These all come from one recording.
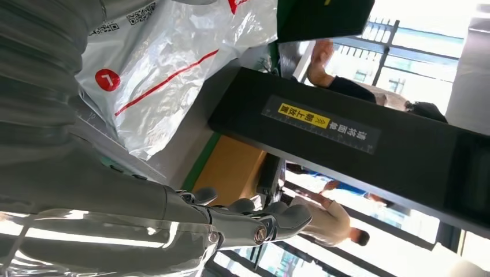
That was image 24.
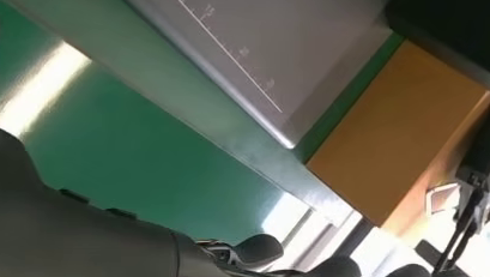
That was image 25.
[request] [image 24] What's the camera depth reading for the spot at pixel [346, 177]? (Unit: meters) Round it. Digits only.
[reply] 0.39
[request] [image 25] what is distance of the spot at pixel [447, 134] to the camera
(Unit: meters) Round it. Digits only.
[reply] 0.51
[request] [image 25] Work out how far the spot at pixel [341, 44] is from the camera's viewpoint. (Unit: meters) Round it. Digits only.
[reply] 0.42
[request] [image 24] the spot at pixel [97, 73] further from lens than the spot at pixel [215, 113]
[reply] No
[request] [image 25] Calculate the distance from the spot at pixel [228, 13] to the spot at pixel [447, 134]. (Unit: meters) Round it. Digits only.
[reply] 0.30
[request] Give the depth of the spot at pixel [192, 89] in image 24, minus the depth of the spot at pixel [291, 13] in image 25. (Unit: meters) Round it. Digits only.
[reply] -0.06
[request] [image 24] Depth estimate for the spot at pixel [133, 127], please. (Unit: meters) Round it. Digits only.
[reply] 0.26
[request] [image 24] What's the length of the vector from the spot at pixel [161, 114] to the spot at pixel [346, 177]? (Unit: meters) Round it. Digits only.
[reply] 0.29
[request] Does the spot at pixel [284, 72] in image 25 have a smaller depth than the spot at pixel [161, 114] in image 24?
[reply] No
